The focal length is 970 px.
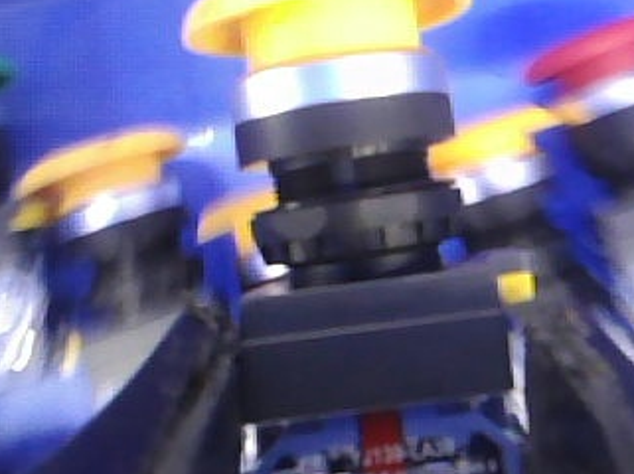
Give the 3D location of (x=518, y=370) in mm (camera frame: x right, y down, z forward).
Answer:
(23, 15, 112)

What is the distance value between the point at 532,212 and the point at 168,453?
141mm

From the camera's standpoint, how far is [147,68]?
246mm

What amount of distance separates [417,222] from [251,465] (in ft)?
0.112

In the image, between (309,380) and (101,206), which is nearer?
(309,380)

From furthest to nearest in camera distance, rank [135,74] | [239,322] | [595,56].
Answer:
[135,74], [595,56], [239,322]

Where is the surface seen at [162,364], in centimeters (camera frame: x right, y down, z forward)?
(-1.5, 1.2, 9.7)

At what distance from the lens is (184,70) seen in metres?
0.245

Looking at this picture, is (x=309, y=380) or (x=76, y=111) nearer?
(x=309, y=380)

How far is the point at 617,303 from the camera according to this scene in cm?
21.0

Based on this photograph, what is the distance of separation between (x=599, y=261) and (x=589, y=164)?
0.022 meters

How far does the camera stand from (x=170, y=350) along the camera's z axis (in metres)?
0.100

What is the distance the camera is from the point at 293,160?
0.393 ft

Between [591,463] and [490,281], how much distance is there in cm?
3.2

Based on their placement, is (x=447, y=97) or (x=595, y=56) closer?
(x=447, y=97)

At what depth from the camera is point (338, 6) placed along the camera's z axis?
0.116 m

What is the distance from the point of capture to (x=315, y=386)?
0.113m

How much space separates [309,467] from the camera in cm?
11.7

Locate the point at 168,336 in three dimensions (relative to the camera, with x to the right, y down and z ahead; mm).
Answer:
(-15, 10, 105)

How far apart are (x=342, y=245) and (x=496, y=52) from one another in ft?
0.461

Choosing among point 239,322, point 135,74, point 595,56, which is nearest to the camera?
point 239,322

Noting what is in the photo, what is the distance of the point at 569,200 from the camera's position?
22.1cm

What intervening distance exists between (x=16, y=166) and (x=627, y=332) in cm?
14.2
